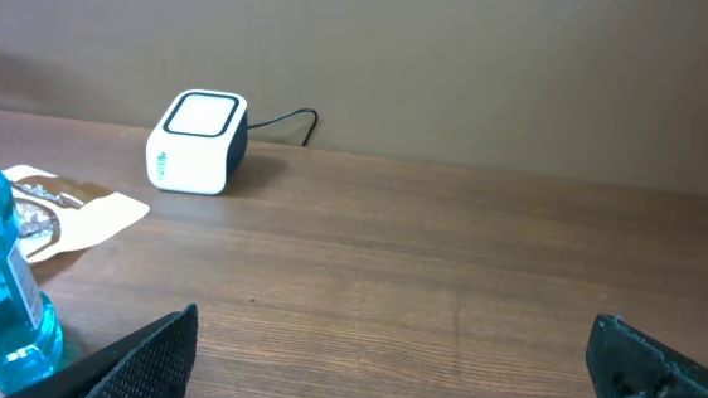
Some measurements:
Can you see if the crinkled packet at column 74, row 212 is left of the fingertips? Reply YES or NO.
YES.

